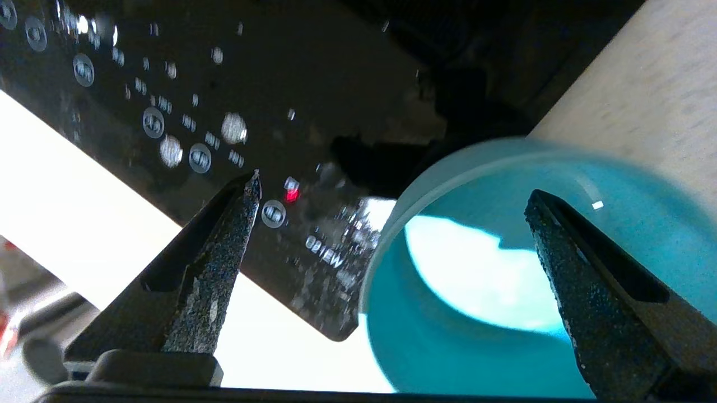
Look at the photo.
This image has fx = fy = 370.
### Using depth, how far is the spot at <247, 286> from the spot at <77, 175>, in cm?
11.5 centimetres

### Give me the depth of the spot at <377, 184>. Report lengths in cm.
16.0 centimetres

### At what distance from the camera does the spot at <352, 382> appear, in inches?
8.5 inches

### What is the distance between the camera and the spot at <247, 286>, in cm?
20.7 centimetres

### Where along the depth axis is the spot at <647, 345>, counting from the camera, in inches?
2.6 inches

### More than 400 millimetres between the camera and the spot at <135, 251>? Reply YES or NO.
NO

